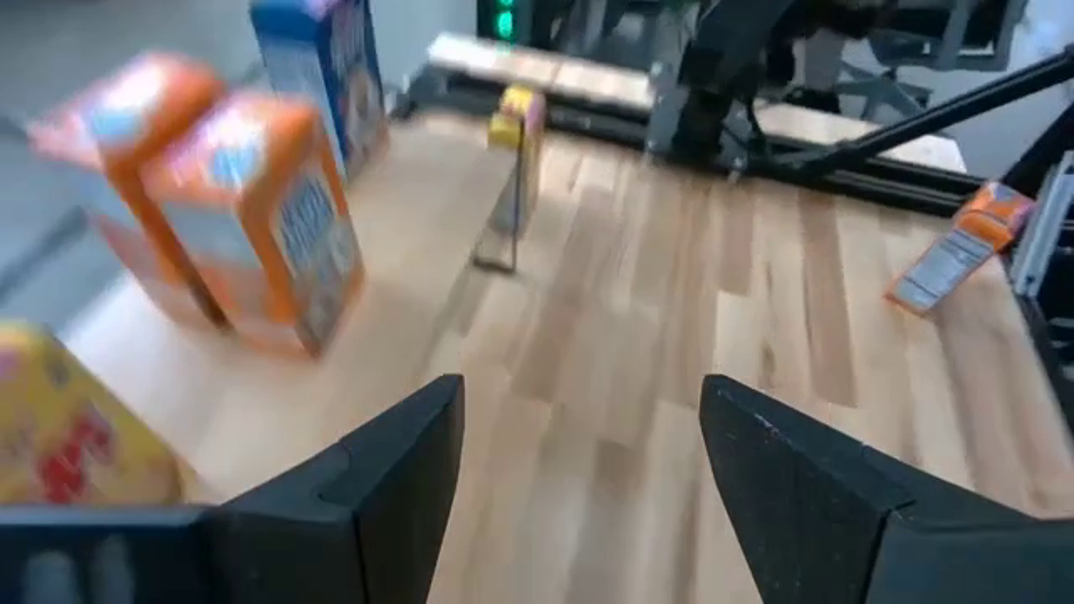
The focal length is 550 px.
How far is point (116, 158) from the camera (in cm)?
22.4
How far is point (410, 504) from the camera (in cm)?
7.5
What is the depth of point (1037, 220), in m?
0.582
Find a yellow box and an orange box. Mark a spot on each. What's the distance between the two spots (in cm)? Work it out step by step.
Yellow box: at (84, 458), depth ≈ 19.1 cm
Orange box: at (244, 185), depth ≈ 21.5 cm
Gap in the image plane ≈ 11.1 cm
Depth gap = 21.5 - 19.1 = 2.4 cm
Distance = sqrt(gap in the image plane^2 + depth gap^2) = sqrt(11.1^2 + 2.4^2) = 11.4 cm
